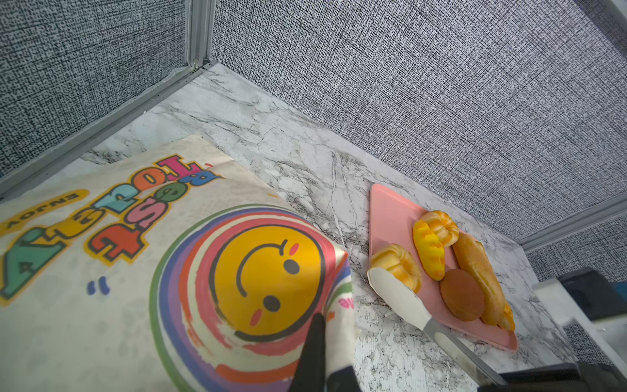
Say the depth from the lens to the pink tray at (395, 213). Approximately 52.9 cm
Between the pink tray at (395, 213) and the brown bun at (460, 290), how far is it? Approximately 19.4 cm
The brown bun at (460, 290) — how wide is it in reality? Approximately 8.1 cm
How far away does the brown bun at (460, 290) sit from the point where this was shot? Approximately 43.1 cm
